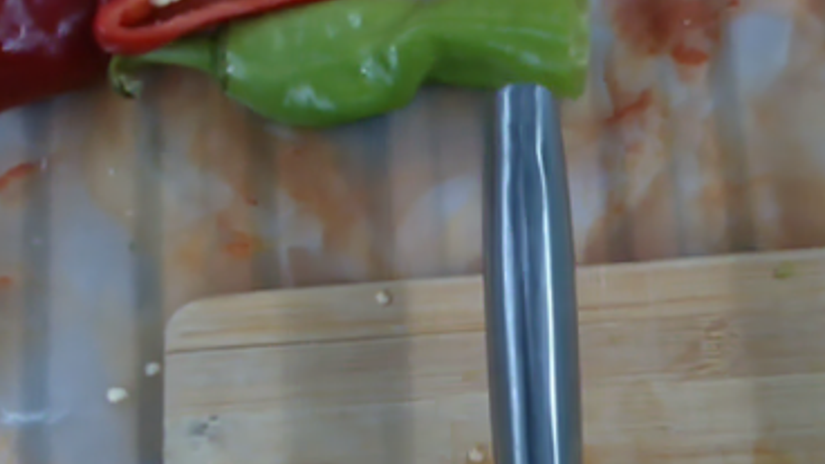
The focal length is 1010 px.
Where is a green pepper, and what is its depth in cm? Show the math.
Position in the image: (326, 66)
Endpoints: (117, 89), (586, 30)
Size in the image = sqrt((586 - 117)^2 + (89 - 30)^2) = 473 px
True size: about 15.2 cm
Distance = focal length * true size / size in the image = 1010 * 15.2 / 473 = 32.5 cm
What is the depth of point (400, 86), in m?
0.33
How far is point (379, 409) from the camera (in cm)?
31.5
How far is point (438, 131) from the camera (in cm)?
35.0
